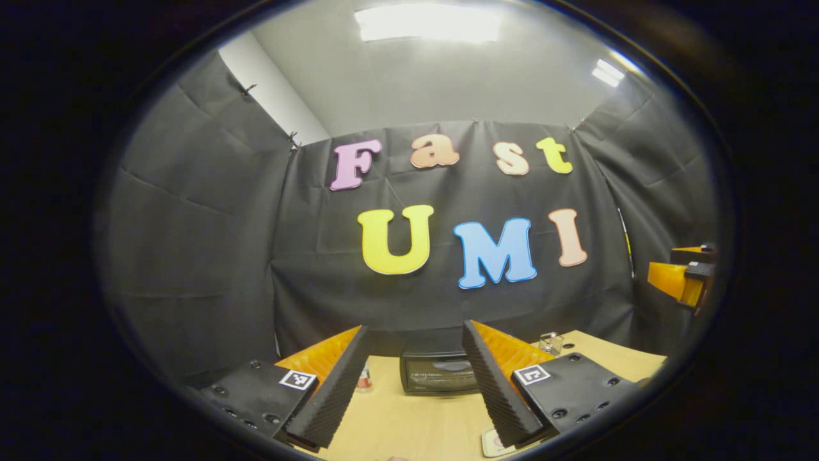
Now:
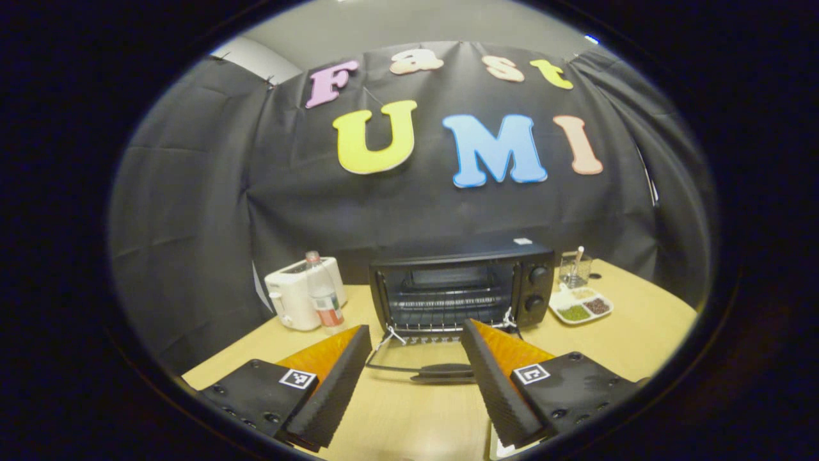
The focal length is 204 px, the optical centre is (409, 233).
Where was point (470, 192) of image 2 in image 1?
[471, 292]
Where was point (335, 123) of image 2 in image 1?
[360, 218]
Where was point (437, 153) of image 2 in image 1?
[447, 258]
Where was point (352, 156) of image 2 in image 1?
[375, 256]
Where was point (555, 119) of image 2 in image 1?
[550, 215]
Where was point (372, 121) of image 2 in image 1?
[393, 223]
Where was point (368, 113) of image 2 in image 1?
[390, 213]
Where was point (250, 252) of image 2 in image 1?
[274, 321]
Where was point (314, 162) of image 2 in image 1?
[340, 254]
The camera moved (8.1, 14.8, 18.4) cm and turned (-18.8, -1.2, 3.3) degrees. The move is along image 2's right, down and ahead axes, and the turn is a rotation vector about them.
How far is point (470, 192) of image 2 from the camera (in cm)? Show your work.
Match in image 1: (471, 292)
Lens distortion: too large to triangulate
Estimated depth ≈ 65.3 cm
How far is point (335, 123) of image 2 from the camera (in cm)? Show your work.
Match in image 1: (360, 218)
Lens distortion: too large to triangulate
Estimated depth ≈ 71.5 cm
